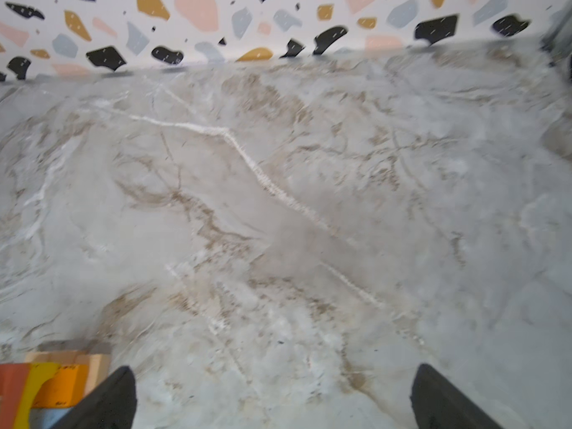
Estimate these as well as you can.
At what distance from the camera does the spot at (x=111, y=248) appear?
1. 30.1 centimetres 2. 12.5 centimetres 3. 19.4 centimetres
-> 1
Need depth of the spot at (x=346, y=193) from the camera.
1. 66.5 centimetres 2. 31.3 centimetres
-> 2
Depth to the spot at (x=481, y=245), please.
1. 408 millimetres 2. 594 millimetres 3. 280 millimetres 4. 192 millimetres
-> 3
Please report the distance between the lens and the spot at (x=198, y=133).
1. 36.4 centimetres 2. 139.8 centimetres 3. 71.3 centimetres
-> 1
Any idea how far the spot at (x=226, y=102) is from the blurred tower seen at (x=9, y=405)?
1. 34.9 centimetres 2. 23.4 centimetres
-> 1
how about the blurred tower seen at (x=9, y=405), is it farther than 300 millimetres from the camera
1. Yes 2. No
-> 2
